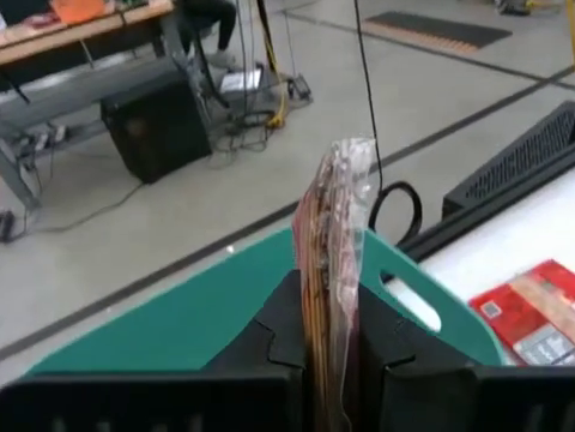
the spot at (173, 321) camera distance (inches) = 11.3
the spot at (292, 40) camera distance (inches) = 161.0
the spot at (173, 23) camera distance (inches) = 83.4
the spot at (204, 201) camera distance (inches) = 83.3
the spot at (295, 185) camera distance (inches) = 82.0
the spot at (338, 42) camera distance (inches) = 148.4
